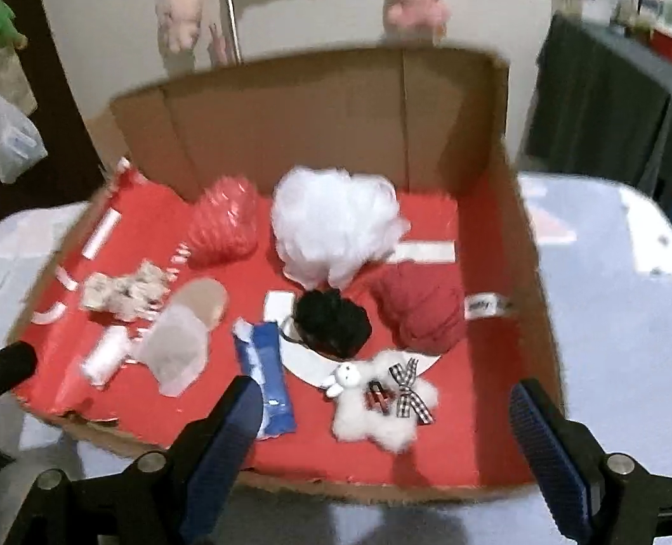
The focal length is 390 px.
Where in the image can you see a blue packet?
(267, 383)

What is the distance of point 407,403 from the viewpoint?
0.20m

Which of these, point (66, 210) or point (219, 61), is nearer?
point (66, 210)

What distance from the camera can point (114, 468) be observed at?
0.686ft

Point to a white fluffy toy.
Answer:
(380, 405)

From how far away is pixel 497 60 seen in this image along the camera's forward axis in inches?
8.79

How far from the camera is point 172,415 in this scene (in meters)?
0.23

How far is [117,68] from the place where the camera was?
1208 mm

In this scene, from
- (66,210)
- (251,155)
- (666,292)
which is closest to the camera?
(666,292)

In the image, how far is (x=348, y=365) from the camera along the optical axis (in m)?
0.21

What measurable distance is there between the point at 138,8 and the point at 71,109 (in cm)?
56.0

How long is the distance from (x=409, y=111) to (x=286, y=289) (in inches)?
6.57

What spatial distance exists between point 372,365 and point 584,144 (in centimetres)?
91.6

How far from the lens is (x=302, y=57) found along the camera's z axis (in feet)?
0.88

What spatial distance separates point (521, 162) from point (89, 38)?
1.76 metres

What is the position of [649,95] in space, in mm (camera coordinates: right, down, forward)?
(557, -334, 489)

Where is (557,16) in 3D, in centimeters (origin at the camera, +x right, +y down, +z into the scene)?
(62.9, -77.9, 84.4)

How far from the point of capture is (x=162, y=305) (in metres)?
0.30

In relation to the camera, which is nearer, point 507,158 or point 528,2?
point 507,158
